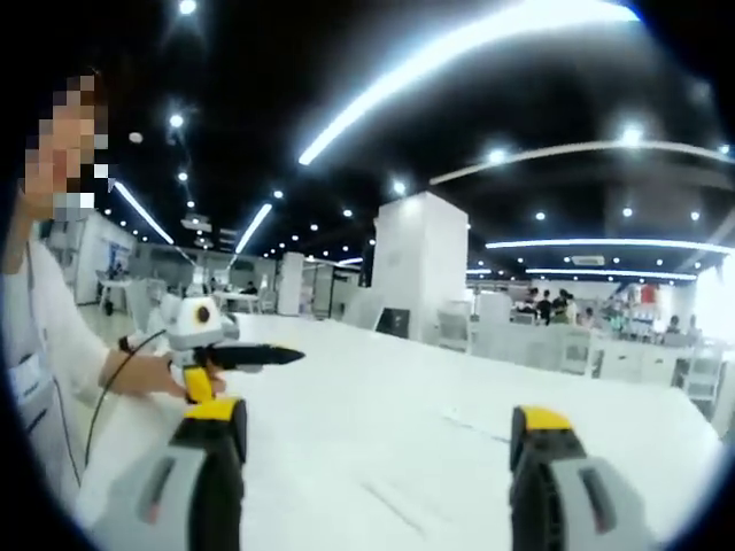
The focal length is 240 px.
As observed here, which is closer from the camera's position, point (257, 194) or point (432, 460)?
point (432, 460)

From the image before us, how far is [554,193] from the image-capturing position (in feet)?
8.311

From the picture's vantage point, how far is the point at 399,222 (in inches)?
125.01

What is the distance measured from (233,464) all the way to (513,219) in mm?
4452

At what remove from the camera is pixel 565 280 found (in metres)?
4.788

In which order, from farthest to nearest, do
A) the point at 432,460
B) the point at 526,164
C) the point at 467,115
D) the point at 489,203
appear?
the point at 489,203 → the point at 526,164 → the point at 467,115 → the point at 432,460

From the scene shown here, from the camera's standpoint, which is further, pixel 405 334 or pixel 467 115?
pixel 405 334

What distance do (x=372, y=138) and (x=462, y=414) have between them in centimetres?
265.5

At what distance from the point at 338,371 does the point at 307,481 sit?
0.443 metres

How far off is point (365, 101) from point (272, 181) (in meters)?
2.170

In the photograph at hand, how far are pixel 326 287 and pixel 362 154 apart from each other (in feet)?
10.676

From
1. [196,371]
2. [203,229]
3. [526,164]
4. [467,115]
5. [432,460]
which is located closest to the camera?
[196,371]

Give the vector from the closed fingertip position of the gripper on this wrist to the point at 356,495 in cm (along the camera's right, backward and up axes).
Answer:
(-3.3, -5.9, -15.3)

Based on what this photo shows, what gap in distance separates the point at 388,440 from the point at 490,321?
3.142ft

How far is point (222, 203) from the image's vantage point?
3.583m

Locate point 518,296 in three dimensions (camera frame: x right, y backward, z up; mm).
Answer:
(3130, -4726, -31)

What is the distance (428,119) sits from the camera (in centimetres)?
185.5

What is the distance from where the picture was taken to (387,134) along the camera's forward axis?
2152 millimetres

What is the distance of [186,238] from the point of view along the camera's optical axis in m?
4.282

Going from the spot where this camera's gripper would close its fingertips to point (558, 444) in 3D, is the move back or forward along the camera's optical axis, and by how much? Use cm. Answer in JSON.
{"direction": "back", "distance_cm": 6.8}

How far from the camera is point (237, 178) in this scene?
2.894m

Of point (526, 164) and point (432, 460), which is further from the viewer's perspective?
point (526, 164)

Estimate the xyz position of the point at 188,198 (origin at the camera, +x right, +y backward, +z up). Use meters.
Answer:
(-3.519, -3.205, 1.820)

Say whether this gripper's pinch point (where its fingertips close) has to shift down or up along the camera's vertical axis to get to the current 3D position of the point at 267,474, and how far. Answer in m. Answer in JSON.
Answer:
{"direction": "down", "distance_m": 0.141}

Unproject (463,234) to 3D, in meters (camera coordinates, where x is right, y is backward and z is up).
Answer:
(1.219, -3.212, 0.862)

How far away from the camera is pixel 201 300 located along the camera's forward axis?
10.17 inches

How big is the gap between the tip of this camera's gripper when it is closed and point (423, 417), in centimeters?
33.0
